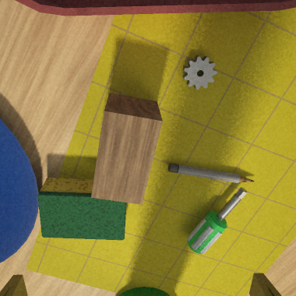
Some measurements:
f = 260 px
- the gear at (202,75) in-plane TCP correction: 6.0 cm right and 6.0 cm up
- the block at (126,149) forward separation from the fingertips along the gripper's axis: 11.4 cm
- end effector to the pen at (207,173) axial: 15.8 cm
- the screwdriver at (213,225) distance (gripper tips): 19.7 cm
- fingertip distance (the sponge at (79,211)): 16.5 cm
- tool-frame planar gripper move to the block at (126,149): 0.9 cm left and 0.8 cm up
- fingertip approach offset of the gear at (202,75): 15.7 cm
